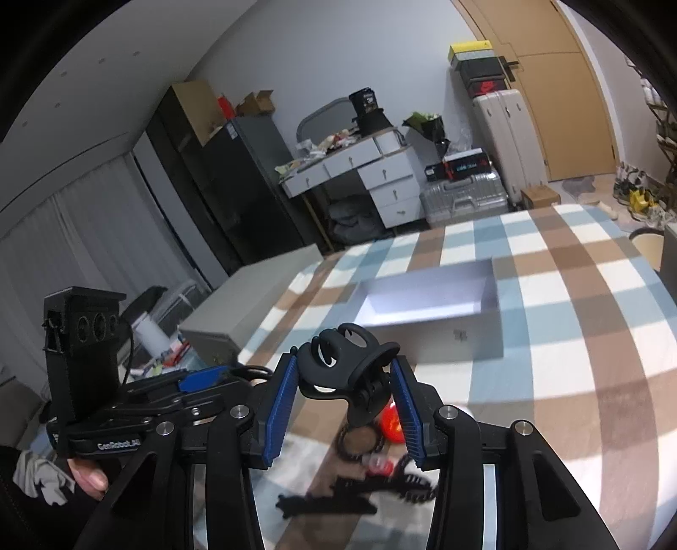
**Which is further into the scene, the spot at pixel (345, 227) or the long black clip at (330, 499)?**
spot at pixel (345, 227)

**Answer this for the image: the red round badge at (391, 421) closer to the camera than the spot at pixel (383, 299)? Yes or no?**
Yes.

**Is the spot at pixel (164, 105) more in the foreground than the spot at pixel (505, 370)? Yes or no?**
No.

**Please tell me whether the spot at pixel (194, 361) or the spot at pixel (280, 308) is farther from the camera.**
spot at pixel (194, 361)

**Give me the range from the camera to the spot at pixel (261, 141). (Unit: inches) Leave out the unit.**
70.5

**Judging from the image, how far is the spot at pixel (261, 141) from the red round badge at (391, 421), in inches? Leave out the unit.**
87.1

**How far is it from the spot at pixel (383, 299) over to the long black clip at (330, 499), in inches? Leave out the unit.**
10.2

